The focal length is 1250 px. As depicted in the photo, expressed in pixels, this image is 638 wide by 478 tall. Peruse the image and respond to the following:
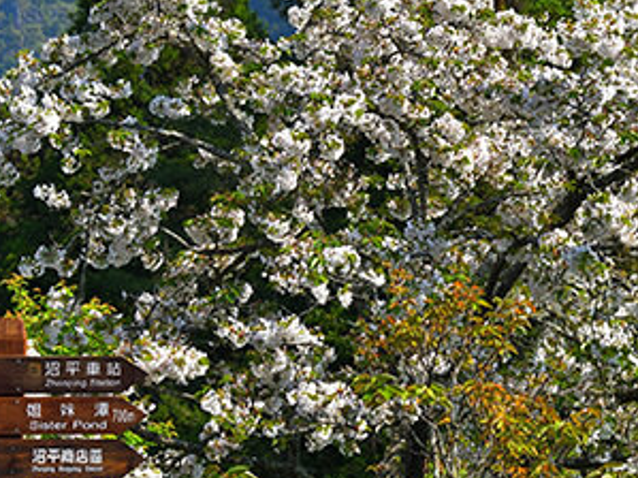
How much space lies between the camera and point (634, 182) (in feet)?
24.7

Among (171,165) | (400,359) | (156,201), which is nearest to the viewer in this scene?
(400,359)

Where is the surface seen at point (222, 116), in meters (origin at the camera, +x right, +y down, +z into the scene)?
(-0.79, -1.02, 10.39)

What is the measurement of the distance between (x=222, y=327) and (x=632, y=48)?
3379mm

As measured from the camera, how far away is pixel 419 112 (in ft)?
28.3

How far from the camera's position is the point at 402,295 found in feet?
24.7

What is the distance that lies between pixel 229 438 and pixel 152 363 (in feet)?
2.88

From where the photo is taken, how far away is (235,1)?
733 inches

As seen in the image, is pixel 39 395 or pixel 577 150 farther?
pixel 577 150

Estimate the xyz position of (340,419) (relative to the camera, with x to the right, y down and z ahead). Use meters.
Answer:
(0.14, 1.15, 8.07)

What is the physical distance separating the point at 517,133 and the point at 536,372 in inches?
71.9

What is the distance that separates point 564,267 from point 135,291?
7530 millimetres

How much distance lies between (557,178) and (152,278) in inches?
304

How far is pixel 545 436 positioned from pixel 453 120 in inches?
115

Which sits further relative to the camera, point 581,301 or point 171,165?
point 171,165

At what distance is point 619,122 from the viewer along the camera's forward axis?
26.6 feet

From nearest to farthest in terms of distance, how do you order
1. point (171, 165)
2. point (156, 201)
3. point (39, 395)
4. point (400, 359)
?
1. point (39, 395)
2. point (400, 359)
3. point (156, 201)
4. point (171, 165)

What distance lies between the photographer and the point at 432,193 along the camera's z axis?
9.64m

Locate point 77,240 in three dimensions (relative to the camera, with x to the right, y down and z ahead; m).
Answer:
(-1.81, 0.00, 9.61)

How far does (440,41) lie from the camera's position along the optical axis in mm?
8980

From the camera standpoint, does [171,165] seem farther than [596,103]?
Yes

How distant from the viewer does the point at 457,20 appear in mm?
9209

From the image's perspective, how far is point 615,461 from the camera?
8397mm
